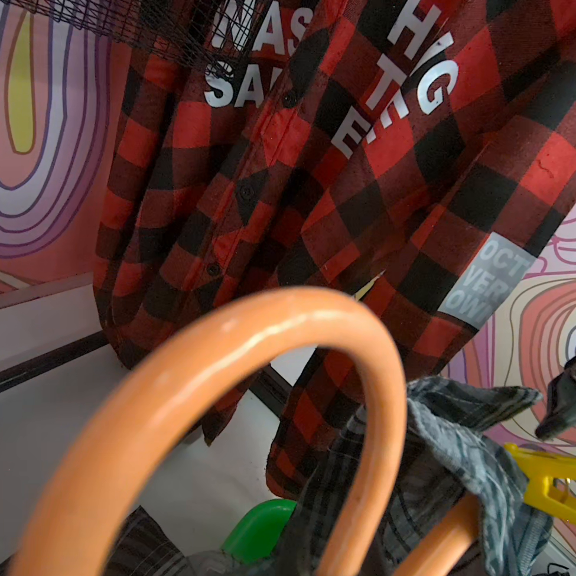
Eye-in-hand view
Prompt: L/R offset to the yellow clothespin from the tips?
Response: Around 9.1 cm to the right.

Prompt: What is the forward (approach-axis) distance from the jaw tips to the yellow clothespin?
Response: Close to 4.9 cm.

